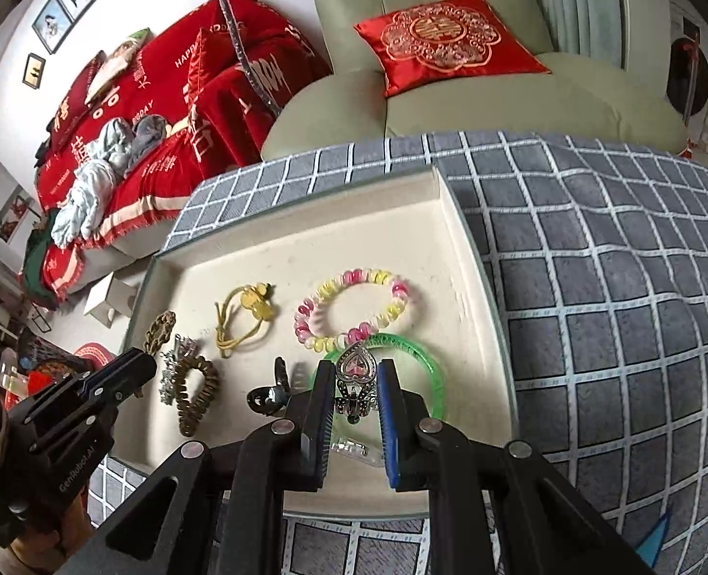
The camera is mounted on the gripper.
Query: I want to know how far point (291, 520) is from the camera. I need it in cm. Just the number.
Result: 13.4
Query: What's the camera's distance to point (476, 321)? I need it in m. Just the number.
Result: 0.162
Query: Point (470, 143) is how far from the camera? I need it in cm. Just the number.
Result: 24.9
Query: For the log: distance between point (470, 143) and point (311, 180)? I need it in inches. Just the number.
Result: 6.5
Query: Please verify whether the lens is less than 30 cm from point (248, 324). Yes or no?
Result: Yes.
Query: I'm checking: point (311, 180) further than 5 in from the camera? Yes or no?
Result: Yes.
